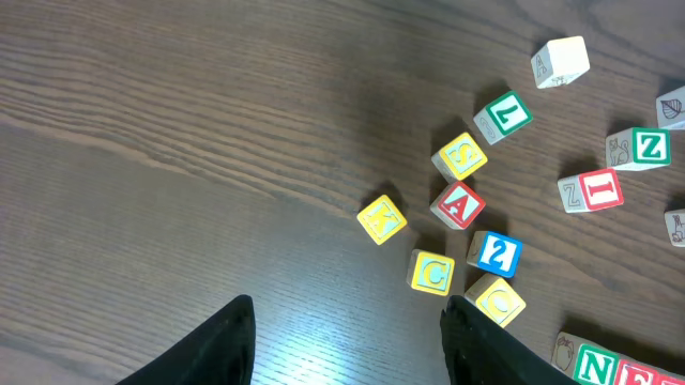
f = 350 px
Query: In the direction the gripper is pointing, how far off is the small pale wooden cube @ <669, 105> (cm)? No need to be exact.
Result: 23
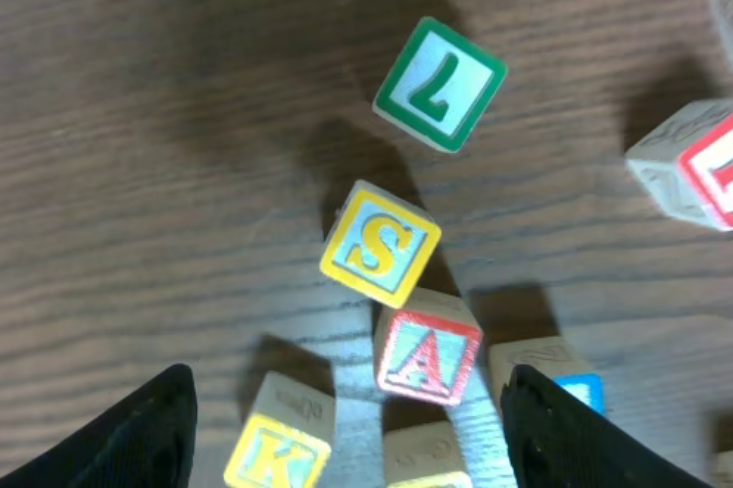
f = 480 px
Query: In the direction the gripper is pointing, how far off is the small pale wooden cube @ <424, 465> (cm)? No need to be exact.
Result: 4
